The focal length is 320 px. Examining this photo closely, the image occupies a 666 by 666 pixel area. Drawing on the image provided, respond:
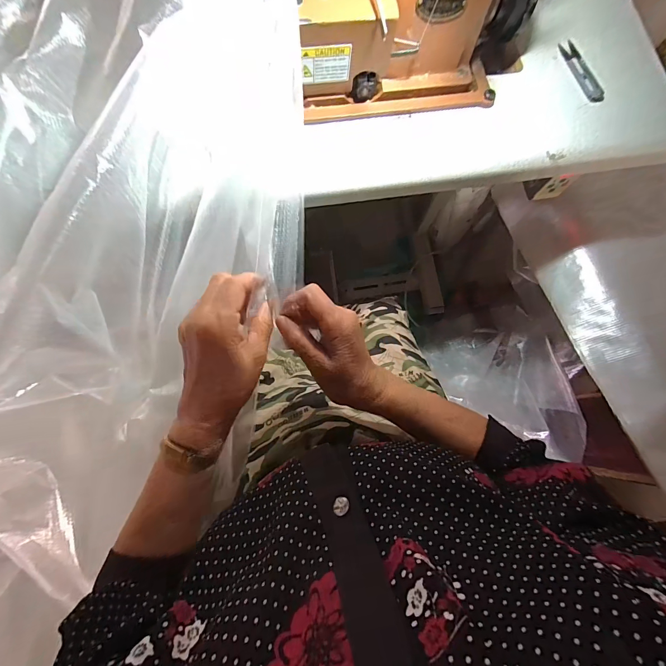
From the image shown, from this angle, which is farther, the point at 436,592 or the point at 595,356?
the point at 595,356

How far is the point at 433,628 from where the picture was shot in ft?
0.500

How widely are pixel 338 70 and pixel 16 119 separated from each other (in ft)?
1.161

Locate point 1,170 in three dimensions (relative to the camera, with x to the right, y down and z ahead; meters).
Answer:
(-0.353, -0.173, 0.343)

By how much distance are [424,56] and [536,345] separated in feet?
2.759

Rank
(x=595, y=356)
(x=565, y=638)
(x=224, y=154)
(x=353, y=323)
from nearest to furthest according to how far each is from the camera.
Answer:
(x=565, y=638) < (x=353, y=323) < (x=224, y=154) < (x=595, y=356)

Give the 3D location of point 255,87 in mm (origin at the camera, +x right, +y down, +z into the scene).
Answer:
(-86, -271, 355)

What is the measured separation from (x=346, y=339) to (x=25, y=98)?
428mm

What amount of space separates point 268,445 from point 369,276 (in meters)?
0.858

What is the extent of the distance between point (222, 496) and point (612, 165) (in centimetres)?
70.9

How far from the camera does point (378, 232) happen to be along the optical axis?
1096 millimetres

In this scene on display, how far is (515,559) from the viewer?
0.195m

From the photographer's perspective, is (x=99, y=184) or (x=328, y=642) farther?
(x=99, y=184)

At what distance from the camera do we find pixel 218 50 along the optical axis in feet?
1.047

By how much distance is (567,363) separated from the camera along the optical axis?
0.871 metres

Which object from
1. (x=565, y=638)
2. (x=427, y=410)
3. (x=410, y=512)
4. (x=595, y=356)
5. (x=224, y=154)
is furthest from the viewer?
(x=595, y=356)

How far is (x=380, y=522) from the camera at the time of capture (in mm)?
227

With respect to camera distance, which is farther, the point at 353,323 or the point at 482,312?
the point at 482,312

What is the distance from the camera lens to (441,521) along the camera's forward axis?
22.8cm

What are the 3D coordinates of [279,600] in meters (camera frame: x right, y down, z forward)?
(-0.031, 0.156, 0.187)

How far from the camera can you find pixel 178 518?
27.2 cm

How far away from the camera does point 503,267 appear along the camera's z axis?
1057mm

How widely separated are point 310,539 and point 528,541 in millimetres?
141
